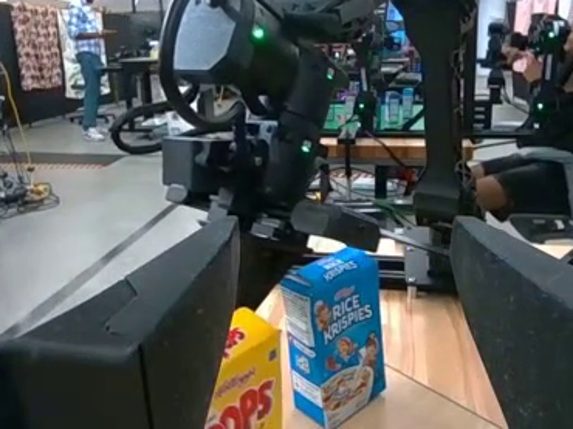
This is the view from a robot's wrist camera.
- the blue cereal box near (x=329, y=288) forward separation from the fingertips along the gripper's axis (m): 0.24
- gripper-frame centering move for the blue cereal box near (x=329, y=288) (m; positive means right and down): 0.01, 0.18
